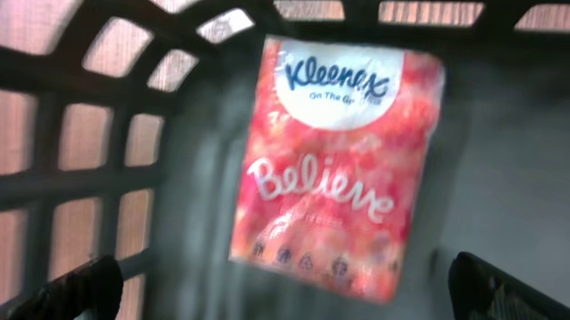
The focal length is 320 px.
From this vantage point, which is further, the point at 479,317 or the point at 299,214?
the point at 299,214

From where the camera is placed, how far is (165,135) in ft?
0.439

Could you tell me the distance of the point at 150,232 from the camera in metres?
0.137

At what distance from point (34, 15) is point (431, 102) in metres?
0.245

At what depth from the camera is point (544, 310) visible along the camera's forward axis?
2.56 inches

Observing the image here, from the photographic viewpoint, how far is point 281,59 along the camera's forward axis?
0.104 metres

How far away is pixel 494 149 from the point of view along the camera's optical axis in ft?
0.348

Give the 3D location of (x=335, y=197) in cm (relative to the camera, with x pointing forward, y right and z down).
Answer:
(10.0, 1.6, 1.1)

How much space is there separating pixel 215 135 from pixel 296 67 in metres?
0.049

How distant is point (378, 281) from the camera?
0.096 m

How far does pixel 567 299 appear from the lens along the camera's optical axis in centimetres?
10.3

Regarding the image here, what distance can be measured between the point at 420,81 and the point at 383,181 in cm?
3.1

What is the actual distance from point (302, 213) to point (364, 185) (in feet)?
0.070

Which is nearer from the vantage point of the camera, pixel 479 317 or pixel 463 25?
pixel 479 317

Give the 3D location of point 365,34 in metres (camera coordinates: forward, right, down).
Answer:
(0.109, 0.027, -0.043)

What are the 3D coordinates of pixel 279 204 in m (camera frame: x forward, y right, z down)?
(0.104, -0.002, 0.015)

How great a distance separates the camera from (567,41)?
98 millimetres

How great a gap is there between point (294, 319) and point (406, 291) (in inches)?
1.79

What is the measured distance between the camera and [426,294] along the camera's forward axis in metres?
0.116

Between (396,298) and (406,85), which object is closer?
(406,85)

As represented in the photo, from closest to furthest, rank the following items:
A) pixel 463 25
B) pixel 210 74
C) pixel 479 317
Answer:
pixel 479 317, pixel 463 25, pixel 210 74

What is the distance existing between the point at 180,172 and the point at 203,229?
2.6 centimetres

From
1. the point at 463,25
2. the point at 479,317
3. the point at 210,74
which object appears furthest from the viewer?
the point at 210,74
